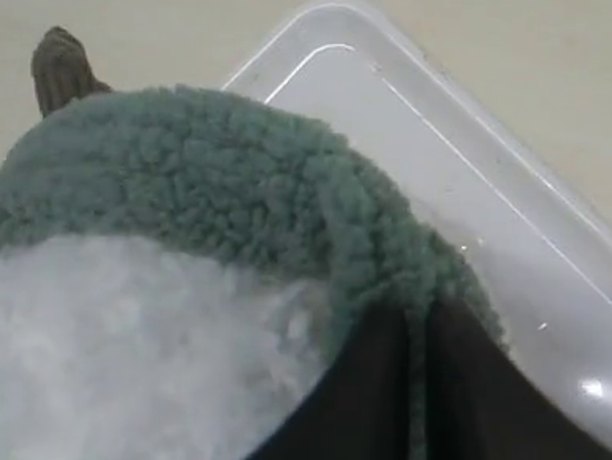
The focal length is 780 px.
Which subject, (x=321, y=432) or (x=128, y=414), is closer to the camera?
(x=321, y=432)

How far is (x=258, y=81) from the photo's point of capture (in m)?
0.344

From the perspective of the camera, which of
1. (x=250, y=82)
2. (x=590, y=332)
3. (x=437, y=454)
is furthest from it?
(x=250, y=82)

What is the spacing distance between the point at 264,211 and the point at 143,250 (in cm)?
2.3

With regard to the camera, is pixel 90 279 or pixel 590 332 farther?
pixel 590 332

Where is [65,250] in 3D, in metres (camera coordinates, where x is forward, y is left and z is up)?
(0.147, 0.043, -0.003)

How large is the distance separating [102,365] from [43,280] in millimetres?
20

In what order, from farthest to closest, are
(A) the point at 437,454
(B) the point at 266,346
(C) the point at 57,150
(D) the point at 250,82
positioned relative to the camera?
(D) the point at 250,82 > (C) the point at 57,150 > (B) the point at 266,346 > (A) the point at 437,454

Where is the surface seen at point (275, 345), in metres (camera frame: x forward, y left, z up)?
(0.133, 0.005, -0.019)

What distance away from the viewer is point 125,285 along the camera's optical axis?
14.0 centimetres

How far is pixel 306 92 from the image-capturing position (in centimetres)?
33.8

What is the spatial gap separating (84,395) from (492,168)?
207mm

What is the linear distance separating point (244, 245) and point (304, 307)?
0.015 meters

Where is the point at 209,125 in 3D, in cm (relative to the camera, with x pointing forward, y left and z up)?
(14.2, 1.7, 1.9)

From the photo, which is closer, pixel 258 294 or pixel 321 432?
pixel 321 432

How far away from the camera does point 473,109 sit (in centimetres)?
30.8

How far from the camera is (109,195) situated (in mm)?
145

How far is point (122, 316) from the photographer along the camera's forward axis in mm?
139

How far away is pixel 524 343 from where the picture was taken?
29.3cm

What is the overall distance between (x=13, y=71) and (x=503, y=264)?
254 mm

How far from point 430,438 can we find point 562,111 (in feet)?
0.733

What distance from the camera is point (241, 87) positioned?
34.6 centimetres

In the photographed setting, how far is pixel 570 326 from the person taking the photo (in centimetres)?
28.8
